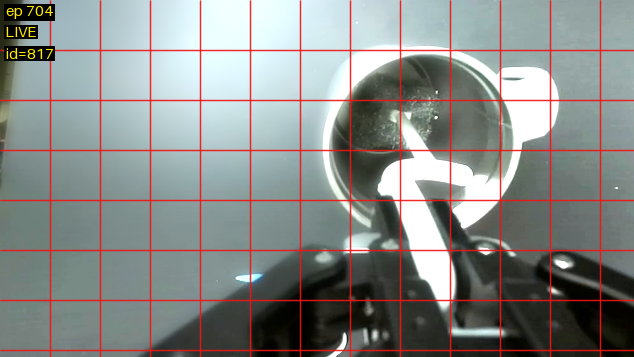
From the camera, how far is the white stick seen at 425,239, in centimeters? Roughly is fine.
14 cm
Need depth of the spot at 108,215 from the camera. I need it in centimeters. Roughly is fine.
47 cm
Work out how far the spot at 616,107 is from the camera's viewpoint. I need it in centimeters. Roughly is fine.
41 cm
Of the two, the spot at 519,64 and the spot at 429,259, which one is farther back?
The spot at 519,64
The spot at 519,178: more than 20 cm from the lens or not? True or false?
True
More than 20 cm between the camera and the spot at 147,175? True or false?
True
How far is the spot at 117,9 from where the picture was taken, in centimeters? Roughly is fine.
42 cm
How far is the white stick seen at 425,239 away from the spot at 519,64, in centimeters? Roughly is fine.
33 cm
